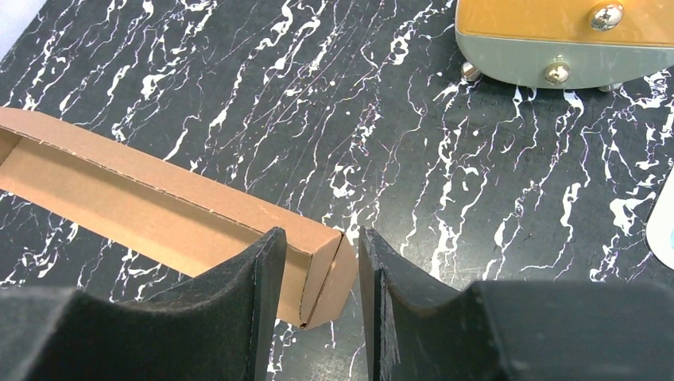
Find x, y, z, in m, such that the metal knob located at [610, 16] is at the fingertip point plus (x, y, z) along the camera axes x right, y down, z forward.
(0.226, -0.160, 0.124)

